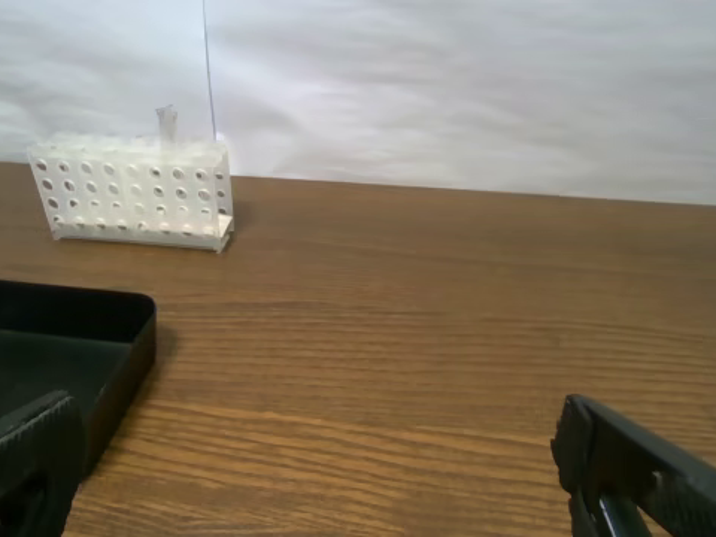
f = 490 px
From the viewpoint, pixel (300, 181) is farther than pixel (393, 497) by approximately 36 cm.
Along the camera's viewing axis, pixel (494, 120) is 59 cm out.
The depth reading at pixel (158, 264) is 45 cm.
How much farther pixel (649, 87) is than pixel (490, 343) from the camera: 18 cm.
